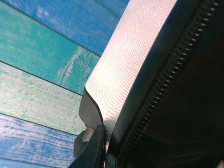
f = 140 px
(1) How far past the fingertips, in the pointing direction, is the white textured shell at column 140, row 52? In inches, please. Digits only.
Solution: 0.4
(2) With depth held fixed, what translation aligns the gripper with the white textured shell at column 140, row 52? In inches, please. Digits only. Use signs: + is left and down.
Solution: (-0.6, -2.1)
